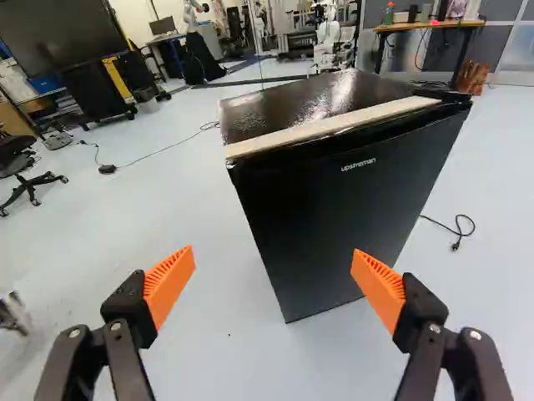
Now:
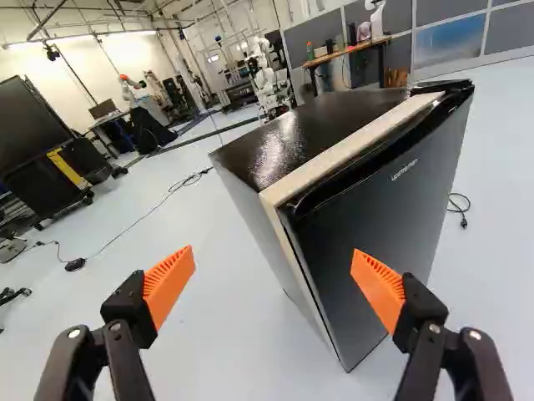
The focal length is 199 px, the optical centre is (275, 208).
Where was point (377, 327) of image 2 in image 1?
[319, 297]
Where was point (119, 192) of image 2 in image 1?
[159, 116]
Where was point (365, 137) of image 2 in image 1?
[335, 124]
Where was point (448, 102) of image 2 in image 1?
[435, 112]
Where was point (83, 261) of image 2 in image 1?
[115, 168]
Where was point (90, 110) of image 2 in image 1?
[150, 24]
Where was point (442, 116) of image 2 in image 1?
[419, 124]
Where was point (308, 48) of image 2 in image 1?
[388, 8]
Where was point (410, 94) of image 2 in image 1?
[411, 94]
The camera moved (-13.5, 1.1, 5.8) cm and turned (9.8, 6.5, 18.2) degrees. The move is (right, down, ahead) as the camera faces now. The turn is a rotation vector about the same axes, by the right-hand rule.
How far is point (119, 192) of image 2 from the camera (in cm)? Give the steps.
Same point in image 1: (159, 116)
Lens distortion: small
Corrected for the turn = (159, 116) rotated by (-9.8, -6.5, -18.2) degrees = (114, 193)
Parallax in x = 114 − 119 = -5 px, too small to triangulate
Depth ≈ 318.1 cm
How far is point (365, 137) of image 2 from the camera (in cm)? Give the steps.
Same point in image 1: (335, 124)
Lens distortion: small
Corrected for the turn = (335, 124) rotated by (-9.8, -6.5, -18.2) degrees = (287, 153)
Parallax in x = 287 − 365 = -78 px
Pixels from centre = 287 − 275 = 12 px
Depth = (focal length × move right − pixels from centre × move ahead) / parallax = (199 × (-13.5) − 12 × 5.8) / (-78) = (-2686.5 − 69.6) / (-78) = -2756.1 / (-78) = 35.3 cm
